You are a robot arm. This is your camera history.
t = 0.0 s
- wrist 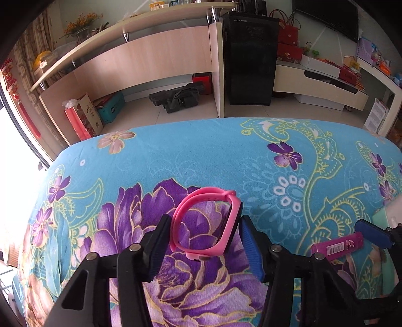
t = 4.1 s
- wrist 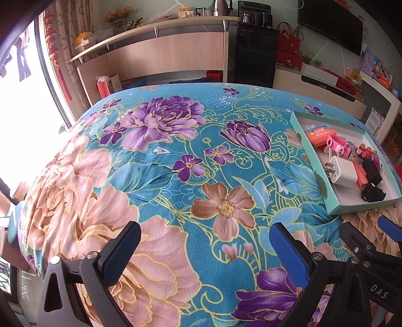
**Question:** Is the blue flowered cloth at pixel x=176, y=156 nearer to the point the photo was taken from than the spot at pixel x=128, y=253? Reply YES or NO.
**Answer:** NO.

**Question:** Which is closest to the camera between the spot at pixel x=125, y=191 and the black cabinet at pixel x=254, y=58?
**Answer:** The spot at pixel x=125, y=191 is closest.

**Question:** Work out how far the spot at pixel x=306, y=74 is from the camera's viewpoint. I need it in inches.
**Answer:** Around 38.2 in.

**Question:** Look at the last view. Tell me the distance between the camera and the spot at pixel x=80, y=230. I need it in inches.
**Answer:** The spot at pixel x=80, y=230 sits about 6.4 in away.

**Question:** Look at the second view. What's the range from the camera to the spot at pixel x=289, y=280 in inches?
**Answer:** 4.8 in, roughly.

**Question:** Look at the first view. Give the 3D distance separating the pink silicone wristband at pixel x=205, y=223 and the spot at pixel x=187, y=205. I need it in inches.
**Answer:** approx 1.3 in

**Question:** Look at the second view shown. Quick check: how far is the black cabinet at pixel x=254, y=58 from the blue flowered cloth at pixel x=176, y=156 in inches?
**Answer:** About 48.5 in.

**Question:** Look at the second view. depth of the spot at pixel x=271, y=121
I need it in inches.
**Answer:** Around 11.6 in.

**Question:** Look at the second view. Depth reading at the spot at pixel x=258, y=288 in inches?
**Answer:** It's 4.7 in away.

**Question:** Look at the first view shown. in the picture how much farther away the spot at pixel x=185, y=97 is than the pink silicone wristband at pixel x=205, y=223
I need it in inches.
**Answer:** Roughly 31.1 in.

